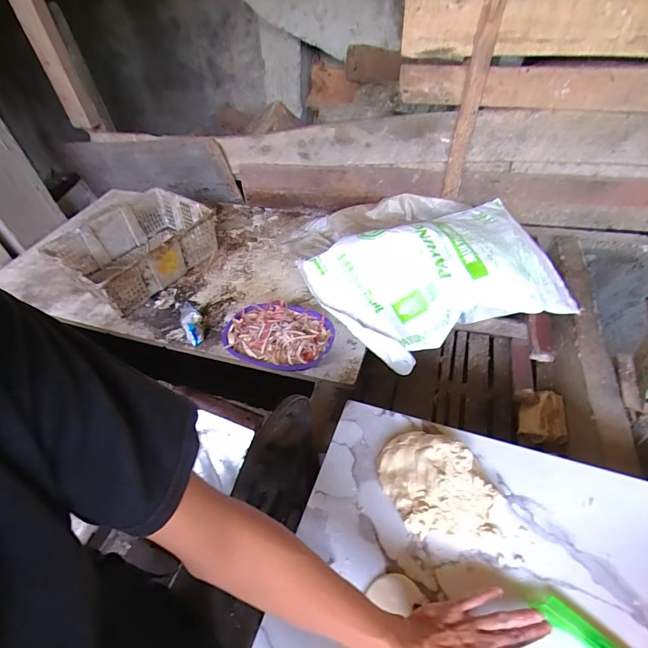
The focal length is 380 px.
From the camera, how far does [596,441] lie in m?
0.867

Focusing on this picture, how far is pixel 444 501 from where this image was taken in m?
0.544

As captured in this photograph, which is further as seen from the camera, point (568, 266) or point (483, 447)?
point (568, 266)

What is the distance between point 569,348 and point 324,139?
105.2 cm

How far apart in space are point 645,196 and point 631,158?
0.155 m

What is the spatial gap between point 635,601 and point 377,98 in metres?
2.112

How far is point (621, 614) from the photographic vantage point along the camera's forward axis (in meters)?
0.467

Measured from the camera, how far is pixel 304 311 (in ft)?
3.482

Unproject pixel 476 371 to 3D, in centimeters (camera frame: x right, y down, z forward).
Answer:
(47.9, 14.8, 118.4)

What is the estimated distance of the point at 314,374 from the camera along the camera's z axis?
1.001 m

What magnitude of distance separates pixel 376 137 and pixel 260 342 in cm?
86.7

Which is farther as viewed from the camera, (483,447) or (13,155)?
(13,155)

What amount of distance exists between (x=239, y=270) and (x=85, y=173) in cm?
98.6

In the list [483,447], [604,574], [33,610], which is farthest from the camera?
[483,447]

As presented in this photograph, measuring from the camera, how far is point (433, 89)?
1.311 m

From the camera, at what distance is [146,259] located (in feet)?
3.779

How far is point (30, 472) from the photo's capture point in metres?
0.216

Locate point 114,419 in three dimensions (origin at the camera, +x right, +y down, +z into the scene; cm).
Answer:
(-13.9, 6.3, 25.1)

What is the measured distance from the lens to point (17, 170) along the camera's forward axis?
4.364 ft

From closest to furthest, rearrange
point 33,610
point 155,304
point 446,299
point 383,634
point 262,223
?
1. point 33,610
2. point 383,634
3. point 446,299
4. point 155,304
5. point 262,223

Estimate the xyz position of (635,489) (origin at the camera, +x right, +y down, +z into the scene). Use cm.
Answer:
(45.9, 24.4, 55.7)

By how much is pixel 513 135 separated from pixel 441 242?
1.971ft

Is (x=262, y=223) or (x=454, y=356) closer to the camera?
(x=454, y=356)
